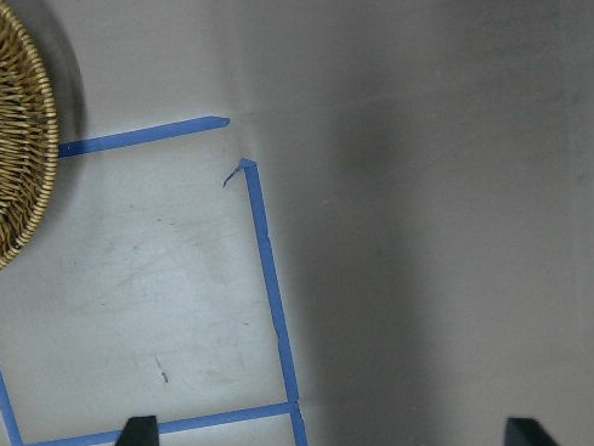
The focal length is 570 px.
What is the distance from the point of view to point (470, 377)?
465mm

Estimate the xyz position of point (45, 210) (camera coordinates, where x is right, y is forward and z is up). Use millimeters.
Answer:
(-193, 432, 9)

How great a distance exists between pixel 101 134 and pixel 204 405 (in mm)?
233

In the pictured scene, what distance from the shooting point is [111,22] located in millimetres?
407

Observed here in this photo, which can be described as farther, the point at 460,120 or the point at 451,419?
the point at 451,419

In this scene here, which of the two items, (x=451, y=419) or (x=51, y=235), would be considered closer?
(x=51, y=235)

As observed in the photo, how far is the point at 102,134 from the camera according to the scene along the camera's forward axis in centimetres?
42.2

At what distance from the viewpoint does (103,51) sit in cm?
41.0

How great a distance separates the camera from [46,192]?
395 millimetres

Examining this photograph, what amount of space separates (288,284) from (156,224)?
113 mm

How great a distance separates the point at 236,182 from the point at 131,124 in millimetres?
88

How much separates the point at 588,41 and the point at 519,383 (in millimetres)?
267

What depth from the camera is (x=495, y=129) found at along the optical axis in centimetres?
42.7

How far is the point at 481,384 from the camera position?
1.531 feet

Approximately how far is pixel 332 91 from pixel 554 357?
0.917ft

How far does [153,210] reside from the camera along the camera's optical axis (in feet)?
1.424

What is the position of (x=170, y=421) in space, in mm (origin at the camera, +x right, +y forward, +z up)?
(-106, 468, -167)

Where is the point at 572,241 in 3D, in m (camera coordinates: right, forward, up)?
(0.213, 0.445, -0.014)

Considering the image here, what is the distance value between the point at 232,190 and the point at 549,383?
0.995ft

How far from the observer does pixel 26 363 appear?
0.456 metres
